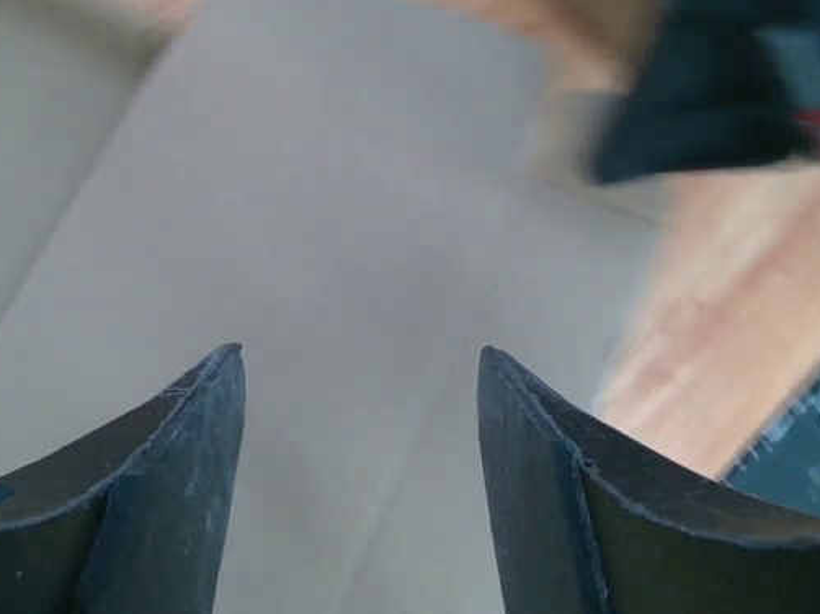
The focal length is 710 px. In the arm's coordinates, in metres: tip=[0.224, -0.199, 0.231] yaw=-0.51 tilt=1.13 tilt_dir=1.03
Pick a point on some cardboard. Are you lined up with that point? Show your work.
Cardboard: at (312, 221)
Spot straight below the gripper: (337, 401)
Error right in the picture ≈ -0.012 m
Error up in the picture ≈ 0.076 m
Picture right, in the arm's axes = (cos(yaw), sin(yaw)) = (cos(-0.51), sin(-0.51)) = (0.873, -0.488)
Picture up, in the arm's axes = (-sin(yaw), cos(yaw)) = (0.488, 0.873)
Move = error right × picture right + error up × picture up = -0.012 × (0.873, -0.488) + 0.076 × (0.488, 0.873) = (0.027, 0.072) m
New position = tip + move = (0.224, -0.199) + (0.027, 0.072) = (0.251, -0.127) m
Distance to move = √(0.027² + 0.072²) = 0.077 m
Lined up (within 0.02 m)? 0.077 ≥ 0.02, so no
